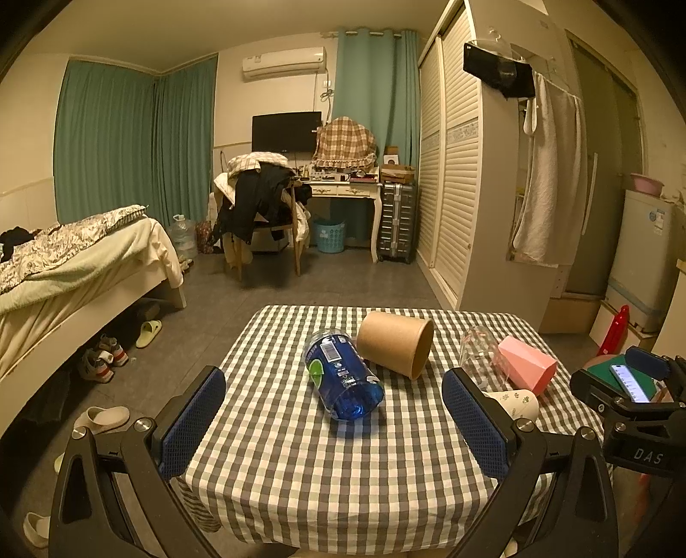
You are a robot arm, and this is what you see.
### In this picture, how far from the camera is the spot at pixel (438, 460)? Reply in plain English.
22.8 centimetres, roughly.

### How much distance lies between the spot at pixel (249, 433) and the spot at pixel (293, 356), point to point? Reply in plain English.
They're about 15.4 centimetres apart.

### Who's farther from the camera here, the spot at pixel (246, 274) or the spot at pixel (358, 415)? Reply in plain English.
Probably the spot at pixel (246, 274).

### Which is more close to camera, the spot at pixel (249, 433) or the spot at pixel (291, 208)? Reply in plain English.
The spot at pixel (249, 433) is closest.

